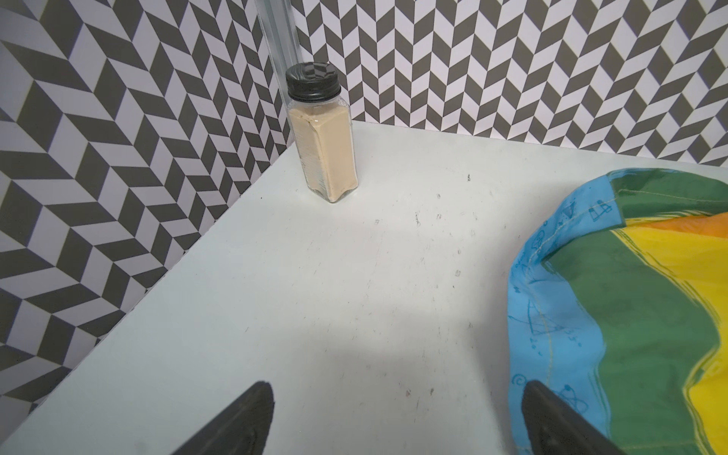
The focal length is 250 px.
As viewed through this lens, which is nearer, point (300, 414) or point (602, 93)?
point (300, 414)

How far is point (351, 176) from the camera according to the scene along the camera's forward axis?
30.9 cm

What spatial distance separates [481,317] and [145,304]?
28.9cm

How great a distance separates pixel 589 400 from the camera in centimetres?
12.0

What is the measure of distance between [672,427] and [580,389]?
4.2 centimetres

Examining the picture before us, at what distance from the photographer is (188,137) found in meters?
0.326

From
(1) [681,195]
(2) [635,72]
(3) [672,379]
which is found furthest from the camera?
(2) [635,72]

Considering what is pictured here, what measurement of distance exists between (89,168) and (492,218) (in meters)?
0.383

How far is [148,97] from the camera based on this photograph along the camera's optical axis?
288mm

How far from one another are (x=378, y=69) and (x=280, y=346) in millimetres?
417

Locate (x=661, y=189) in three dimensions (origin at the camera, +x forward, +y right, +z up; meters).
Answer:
(0.208, 0.272, 0.035)

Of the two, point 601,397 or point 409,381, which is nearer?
point 601,397

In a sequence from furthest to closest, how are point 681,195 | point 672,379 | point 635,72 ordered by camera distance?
point 635,72
point 681,195
point 672,379

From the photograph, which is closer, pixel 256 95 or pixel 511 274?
pixel 511 274

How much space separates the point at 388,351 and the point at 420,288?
6.1 cm

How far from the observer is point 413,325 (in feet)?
0.642

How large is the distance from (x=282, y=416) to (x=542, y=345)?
167 millimetres

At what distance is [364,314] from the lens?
0.207 metres

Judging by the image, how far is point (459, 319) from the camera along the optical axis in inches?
7.64

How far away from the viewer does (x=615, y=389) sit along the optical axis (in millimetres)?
118

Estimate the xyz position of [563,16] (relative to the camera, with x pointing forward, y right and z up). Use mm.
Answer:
(322, 256, 253)

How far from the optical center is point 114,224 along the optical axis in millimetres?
265

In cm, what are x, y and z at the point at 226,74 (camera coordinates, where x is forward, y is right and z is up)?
(36.5, -17.3, 18.1)
